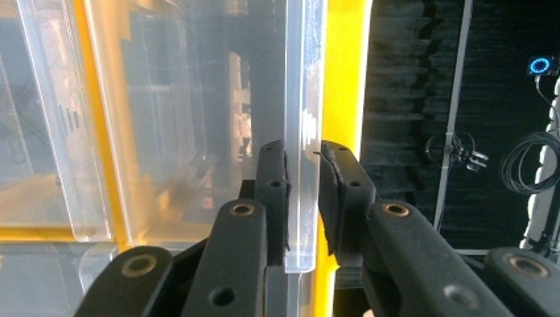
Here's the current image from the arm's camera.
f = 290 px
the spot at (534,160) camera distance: 181 cm
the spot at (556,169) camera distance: 110 cm
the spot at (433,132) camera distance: 187 cm
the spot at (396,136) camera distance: 189 cm
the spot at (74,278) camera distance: 15 cm
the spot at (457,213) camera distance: 201 cm
